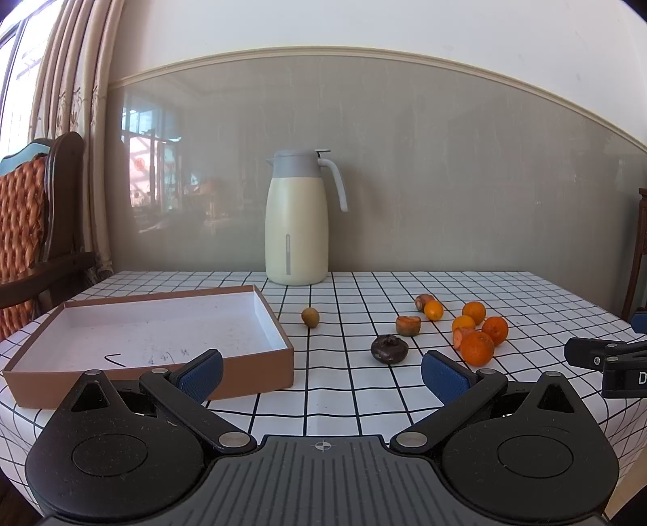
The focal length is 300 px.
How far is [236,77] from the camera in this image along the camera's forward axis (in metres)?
0.620

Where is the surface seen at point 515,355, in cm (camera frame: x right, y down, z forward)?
(25.8, 10.1, 33.6)

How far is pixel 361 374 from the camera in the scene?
32.2 cm

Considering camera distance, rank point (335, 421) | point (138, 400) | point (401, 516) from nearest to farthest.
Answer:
point (401, 516)
point (138, 400)
point (335, 421)

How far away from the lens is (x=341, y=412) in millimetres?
261

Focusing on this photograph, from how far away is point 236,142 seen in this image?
26.38 inches

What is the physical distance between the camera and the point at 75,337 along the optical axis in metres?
0.340

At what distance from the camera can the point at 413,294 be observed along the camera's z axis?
0.576 meters

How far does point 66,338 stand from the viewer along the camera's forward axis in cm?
32.9

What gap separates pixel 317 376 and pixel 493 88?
0.861 meters

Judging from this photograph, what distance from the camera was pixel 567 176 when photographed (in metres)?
0.682

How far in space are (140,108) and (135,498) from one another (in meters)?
0.917

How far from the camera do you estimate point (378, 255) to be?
74.8 cm

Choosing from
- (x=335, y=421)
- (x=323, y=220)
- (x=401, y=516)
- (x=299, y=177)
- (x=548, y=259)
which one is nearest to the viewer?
(x=401, y=516)

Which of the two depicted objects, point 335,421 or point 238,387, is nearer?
point 335,421

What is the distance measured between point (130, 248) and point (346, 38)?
825 millimetres

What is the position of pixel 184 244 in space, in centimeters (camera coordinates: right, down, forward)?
(-36.5, -9.4, 73.5)

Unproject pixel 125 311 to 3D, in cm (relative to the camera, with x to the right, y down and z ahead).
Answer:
(-30.8, 5.0, 39.8)

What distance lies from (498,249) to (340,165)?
492 mm

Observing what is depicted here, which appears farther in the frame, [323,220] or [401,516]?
[323,220]

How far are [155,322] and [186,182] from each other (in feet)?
1.410

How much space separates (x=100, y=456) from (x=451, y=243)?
2.648ft

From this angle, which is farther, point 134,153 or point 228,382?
point 134,153
